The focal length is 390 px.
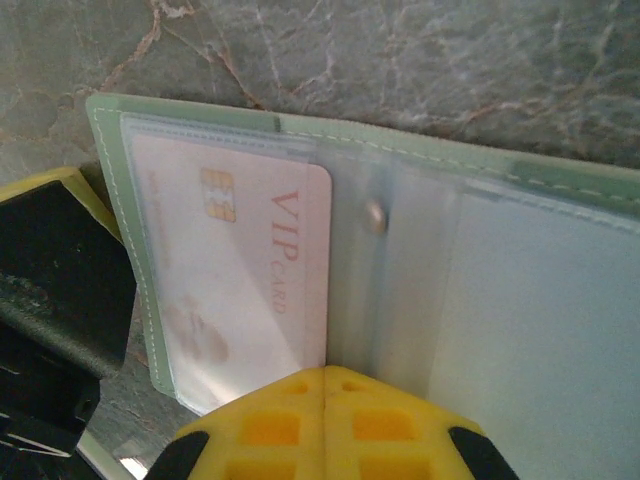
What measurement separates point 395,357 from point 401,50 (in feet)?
0.199

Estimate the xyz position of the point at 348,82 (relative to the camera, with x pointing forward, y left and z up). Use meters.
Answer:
(0.070, -0.004, 0.028)

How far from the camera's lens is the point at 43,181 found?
11.2 cm

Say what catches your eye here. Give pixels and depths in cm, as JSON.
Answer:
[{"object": "pink card", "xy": [250, 260], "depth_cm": 9.3}, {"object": "small snap stud", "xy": [375, 214], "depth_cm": 7.4}]

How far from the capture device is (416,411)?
0.069 meters

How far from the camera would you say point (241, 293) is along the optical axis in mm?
99

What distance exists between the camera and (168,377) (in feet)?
0.445

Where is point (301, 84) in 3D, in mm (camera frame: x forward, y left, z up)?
(76, 4, 30)

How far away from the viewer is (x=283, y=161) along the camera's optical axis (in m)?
0.077

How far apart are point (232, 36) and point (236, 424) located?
76 millimetres

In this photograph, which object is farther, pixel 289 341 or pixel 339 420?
pixel 289 341

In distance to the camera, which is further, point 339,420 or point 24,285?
point 24,285

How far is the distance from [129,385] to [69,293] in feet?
0.319

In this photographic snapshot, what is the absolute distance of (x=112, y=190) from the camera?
10.9 cm

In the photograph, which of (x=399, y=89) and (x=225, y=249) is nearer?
(x=399, y=89)

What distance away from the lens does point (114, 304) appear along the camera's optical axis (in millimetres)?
115

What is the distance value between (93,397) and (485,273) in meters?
0.112

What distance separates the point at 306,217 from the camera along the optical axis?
81 mm
